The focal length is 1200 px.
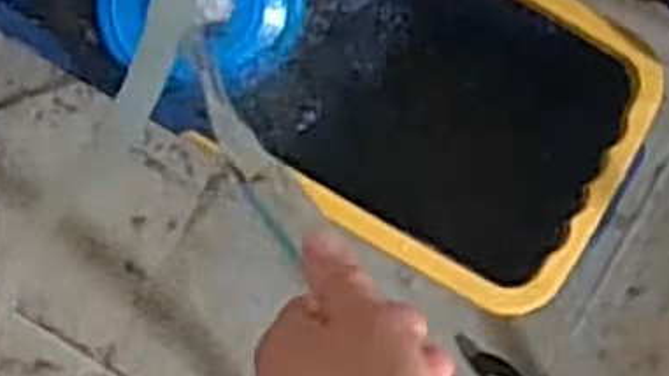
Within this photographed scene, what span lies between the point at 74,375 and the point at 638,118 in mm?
456

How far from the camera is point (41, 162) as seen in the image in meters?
0.902

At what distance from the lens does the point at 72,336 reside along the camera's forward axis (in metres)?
0.917

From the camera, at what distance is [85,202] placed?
91.5 cm

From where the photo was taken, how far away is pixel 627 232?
93.6 centimetres

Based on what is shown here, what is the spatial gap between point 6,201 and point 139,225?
10.3 centimetres

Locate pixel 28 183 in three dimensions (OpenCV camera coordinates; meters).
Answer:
(-0.231, -0.003, 0.900)

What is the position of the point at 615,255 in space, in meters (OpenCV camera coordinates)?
(0.214, 0.051, 0.937)

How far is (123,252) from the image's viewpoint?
92.6 centimetres

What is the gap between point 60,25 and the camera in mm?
855

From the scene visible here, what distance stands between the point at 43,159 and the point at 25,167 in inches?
0.59

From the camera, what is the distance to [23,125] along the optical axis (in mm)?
936

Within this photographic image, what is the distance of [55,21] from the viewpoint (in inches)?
33.50

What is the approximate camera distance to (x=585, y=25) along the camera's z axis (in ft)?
2.516

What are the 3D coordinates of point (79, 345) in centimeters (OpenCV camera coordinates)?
(-19.4, 11.9, 91.7)
